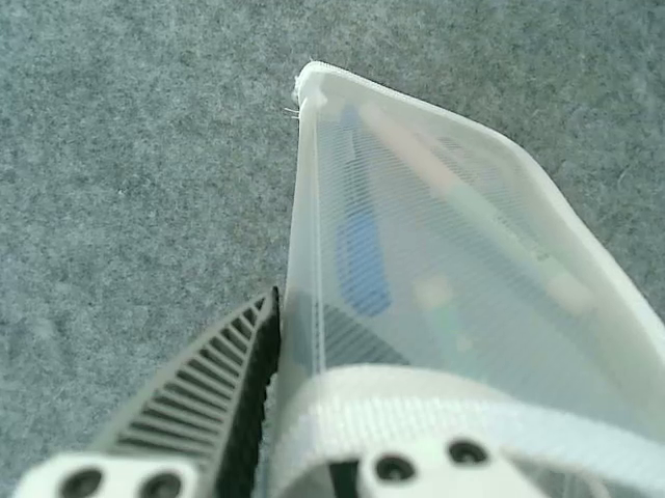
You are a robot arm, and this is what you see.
[request] Guess how far pixel (x=461, y=48) is from the lens. Answer in centimetres. Tell me briefly.
[reply] I'd estimate 25.0 cm.
[request] If I'm looking through this camera, how far away is pixel (x=287, y=17)? Answer in centimetres. Tell me briefly.
[reply] Depth: 23.8 cm.
[request] In three-dimensional space, how far apart are pixel (x=91, y=337) and pixel (x=636, y=165)? Answer in centimetres. Tell me briefly.
[reply] Best guess: 30.1 cm.
[request] For pixel (x=636, y=165) and pixel (x=72, y=150), whose distance to the camera is larger? Tell me briefly.
[reply] Pixel (x=636, y=165), by depth.
[request] What distance is pixel (x=273, y=47) from the camera at? Answer in centimetres. Tell me briefly.
[reply] Approximately 23.7 cm.
[request] Distance of pixel (x=273, y=47) relative to pixel (x=204, y=323)? Answer in centimetres. Tell me briefly.
[reply] About 14.3 cm.
[request] Depth estimate for pixel (x=204, y=323), please. Answer in centimetres. Tell me briefly.
[reply] I'd estimate 23.3 cm.
[request] distance camera pixel (x=91, y=337)
Answer in centimetres. Tell me briefly.
[reply] Roughly 22.5 cm.
